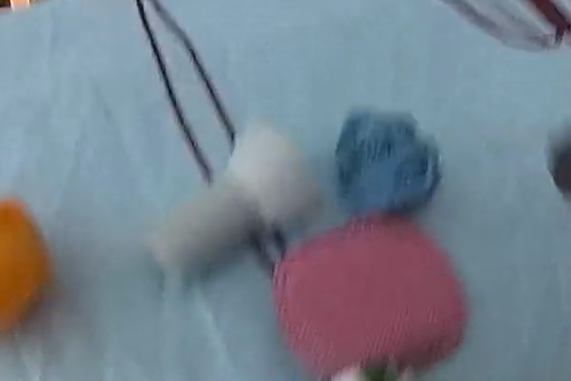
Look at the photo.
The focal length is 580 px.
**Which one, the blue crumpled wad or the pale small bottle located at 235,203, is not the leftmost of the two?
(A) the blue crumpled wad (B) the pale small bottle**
A

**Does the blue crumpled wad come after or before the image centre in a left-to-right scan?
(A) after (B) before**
A

